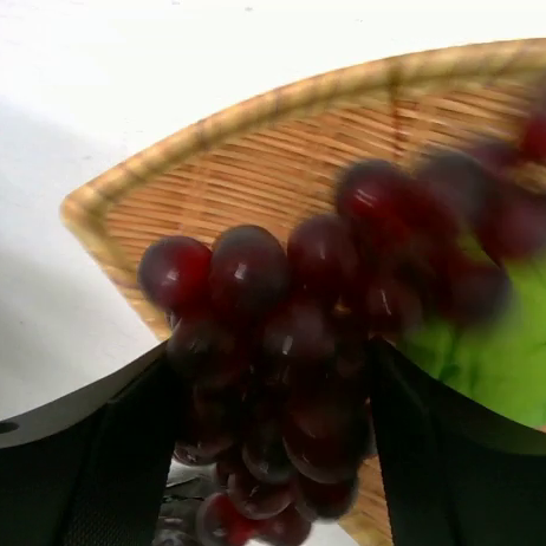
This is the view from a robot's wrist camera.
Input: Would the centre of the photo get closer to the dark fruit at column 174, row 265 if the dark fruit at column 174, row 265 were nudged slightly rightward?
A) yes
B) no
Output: A)
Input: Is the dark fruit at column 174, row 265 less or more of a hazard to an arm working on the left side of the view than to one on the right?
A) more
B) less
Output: A)
